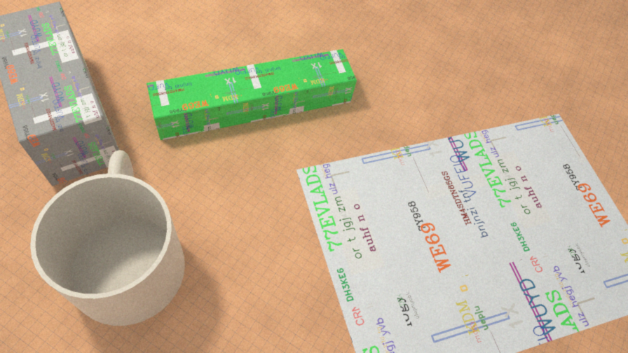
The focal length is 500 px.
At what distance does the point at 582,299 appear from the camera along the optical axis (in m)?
0.448

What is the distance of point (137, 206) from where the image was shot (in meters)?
0.409

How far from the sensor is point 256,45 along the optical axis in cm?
54.6

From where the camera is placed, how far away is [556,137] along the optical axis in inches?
20.91

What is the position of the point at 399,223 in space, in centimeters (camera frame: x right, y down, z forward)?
(7.9, 4.3, 46.3)

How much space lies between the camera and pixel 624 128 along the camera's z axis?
547mm

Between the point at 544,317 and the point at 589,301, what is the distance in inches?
1.91

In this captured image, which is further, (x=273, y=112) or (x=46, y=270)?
(x=273, y=112)

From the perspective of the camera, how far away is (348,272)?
435 mm

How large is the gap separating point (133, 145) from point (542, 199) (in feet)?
1.298

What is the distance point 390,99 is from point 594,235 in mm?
237

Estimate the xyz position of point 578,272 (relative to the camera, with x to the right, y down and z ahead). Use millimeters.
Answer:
(241, 88, 459)

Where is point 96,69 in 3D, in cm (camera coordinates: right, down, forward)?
(-21.9, -10.8, 50.8)

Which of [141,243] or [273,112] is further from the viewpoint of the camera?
[273,112]

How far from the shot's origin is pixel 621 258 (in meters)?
0.471

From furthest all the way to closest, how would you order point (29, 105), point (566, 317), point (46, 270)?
point (566, 317), point (29, 105), point (46, 270)

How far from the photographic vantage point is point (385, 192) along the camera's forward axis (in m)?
0.477

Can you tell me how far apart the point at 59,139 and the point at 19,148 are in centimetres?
8.9

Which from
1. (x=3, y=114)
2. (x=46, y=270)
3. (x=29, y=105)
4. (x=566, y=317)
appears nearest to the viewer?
(x=46, y=270)

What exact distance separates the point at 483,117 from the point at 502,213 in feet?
0.365

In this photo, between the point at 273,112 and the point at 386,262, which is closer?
the point at 386,262

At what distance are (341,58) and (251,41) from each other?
0.360 ft

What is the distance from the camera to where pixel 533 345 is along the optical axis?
0.423 metres
